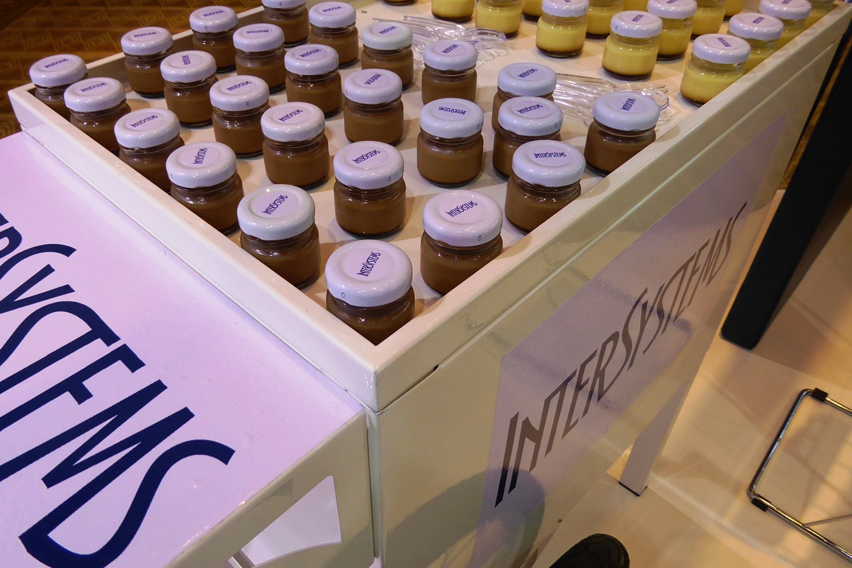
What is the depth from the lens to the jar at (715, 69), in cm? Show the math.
Opposite edges: (726, 34), (702, 104)
Actual size across the view: about 6.6 cm
Size in the image = sqrt((726 - 702)^2 + (104 - 34)^2) = 74 px
Focal length: about 700 px
Distance from the camera = focal length * actual size / size in the image = 700 * 6.6 / 74 = 62.4 cm
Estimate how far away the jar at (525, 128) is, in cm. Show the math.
Opposite edges: (509, 98), (509, 175)
Actual size across the view: about 5.7 cm
Size in the image = 175 - 98 = 77 px
Distance from the camera = focal length * actual size / size in the image = 700 * 5.7 / 77 = 51.8 cm
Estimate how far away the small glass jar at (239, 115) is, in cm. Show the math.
Opposite edges: (239, 75), (239, 155)
Actual size across the view: about 6.5 cm
Size in the image = 155 - 75 = 80 px
Distance from the camera = focal length * actual size / size in the image = 700 * 6.5 / 80 = 56.9 cm
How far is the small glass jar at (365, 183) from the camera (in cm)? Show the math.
Opposite edges: (369, 141), (369, 236)
Actual size across the view: about 6.5 cm
Size in the image = 236 - 141 = 95 px
Distance from the camera = focal length * actual size / size in the image = 700 * 6.5 / 95 = 47.9 cm
